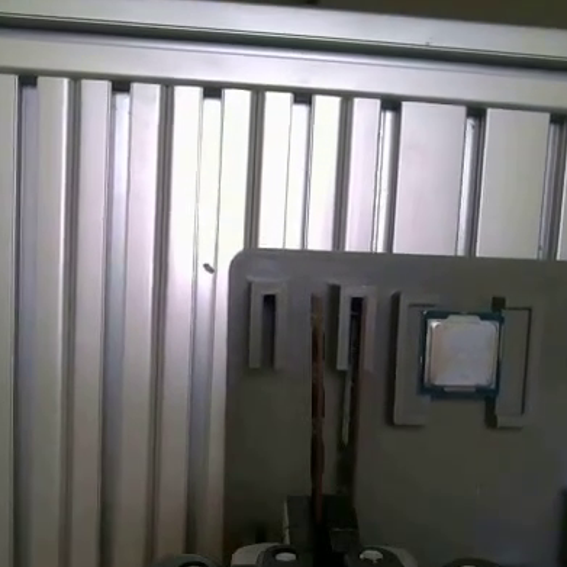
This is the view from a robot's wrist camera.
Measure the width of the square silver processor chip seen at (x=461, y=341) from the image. 0.032 m.
